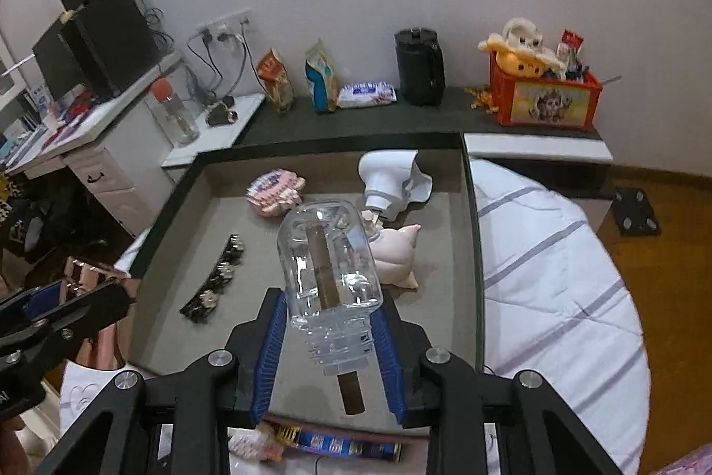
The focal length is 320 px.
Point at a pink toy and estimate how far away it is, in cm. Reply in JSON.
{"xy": [273, 194], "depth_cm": 29.6}
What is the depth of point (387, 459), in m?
0.145
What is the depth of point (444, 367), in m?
0.072
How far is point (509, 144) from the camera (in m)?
0.739
